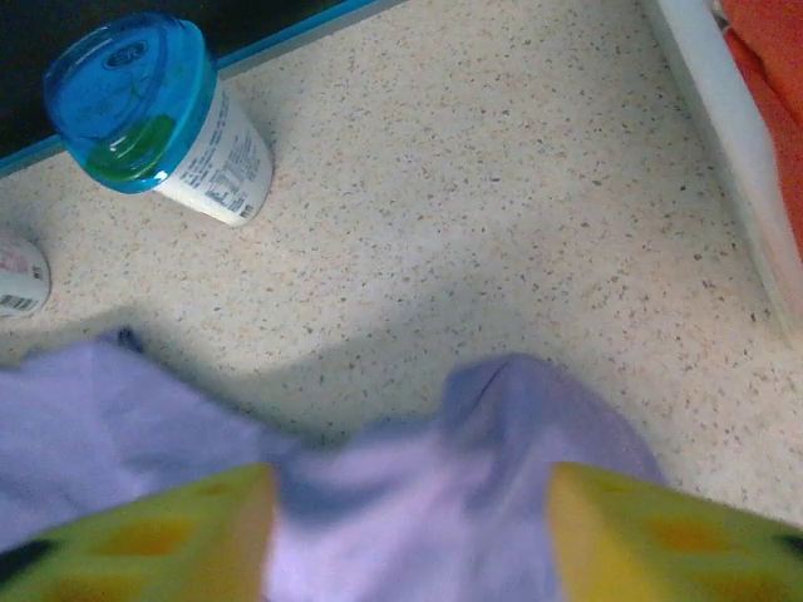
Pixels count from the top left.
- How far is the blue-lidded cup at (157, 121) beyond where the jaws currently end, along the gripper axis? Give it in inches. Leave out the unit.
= 7.5
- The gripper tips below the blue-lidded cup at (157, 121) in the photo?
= yes
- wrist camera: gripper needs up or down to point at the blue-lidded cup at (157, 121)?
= up
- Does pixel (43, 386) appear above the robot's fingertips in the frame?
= yes
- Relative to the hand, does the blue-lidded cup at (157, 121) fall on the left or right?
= left
